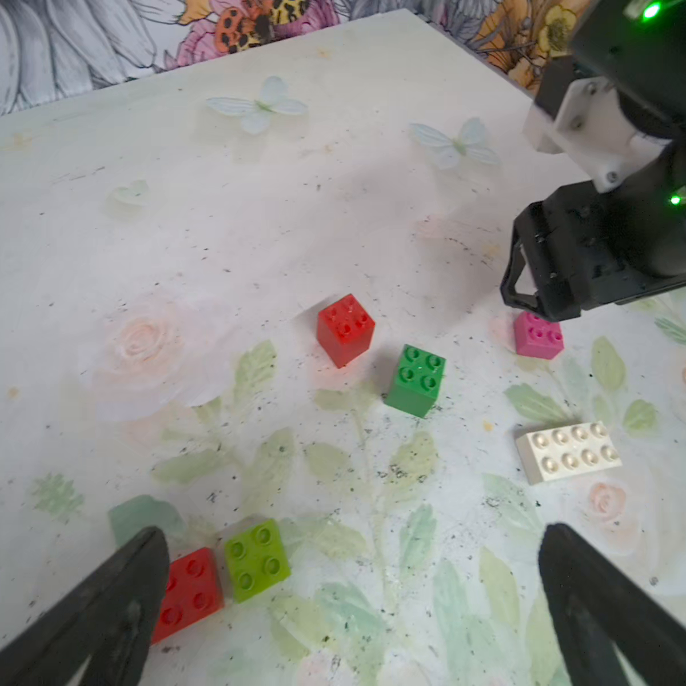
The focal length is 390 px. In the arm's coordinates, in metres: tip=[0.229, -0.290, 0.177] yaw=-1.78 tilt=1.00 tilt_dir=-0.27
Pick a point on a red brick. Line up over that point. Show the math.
Red brick: at (189, 594)
Spot straight below the gripper: (332, 562)
Offset right in the image ≈ -0.078 m
Offset up in the image ≈ -0.014 m
Image right, in the arm's axes = (cos(yaw), sin(yaw)) = (cos(-1.78), sin(-1.78)) = (-0.208, -0.978)
Image up, in the arm's axes = (-sin(yaw), cos(yaw)) = (0.978, -0.208)
Move = offset right × image right + offset up × image up = -0.078 × (-0.208, -0.978) + (-0.014) × (0.978, -0.208) = (0.003, 0.079) m
Goal = tip + move = (0.229, -0.290) + (0.003, 0.079) = (0.232, -0.211) m
Distance to move = √(0.003² + 0.079²) = 0.079 m
Already lined up (within 0.02 m)? 0.079 ≥ 0.02, so no
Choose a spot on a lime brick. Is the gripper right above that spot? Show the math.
Lime brick: at (256, 559)
Spot straight below the gripper: (332, 562)
Offset right in the image ≈ -0.044 m
Offset up in the image ≈ 0.002 m
Image right, in the arm's axes = (cos(yaw), sin(yaw)) = (cos(-1.78), sin(-1.78)) = (-0.208, -0.978)
Image up, in the arm's axes = (-sin(yaw), cos(yaw)) = (0.978, -0.208)
Move = offset right × image right + offset up × image up = -0.044 × (-0.208, -0.978) + 0.002 × (0.978, -0.208) = (0.011, 0.043) m
Goal = tip + move = (0.229, -0.290) + (0.011, 0.043) = (0.240, -0.247) m
Distance to move = √(0.011² + 0.043²) = 0.044 m
Lined up (within 0.02 m)? 0.044 ≥ 0.02, so no
